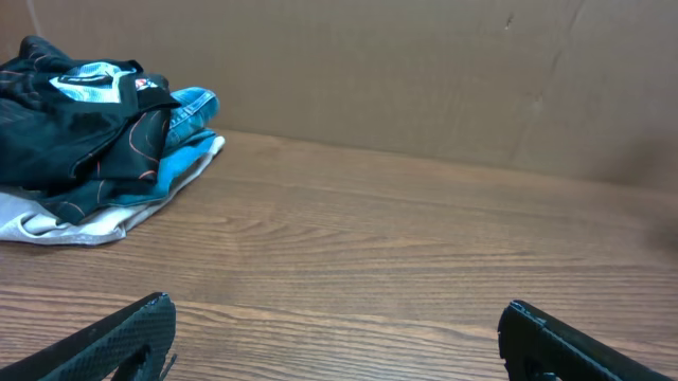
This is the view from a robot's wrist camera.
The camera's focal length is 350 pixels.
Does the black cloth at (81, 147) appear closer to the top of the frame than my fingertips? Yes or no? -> Yes
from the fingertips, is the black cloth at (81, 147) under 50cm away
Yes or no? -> Yes
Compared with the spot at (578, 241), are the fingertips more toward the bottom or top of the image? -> Bottom
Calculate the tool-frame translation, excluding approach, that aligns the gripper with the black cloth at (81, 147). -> Left 23.8cm / down 2.9cm
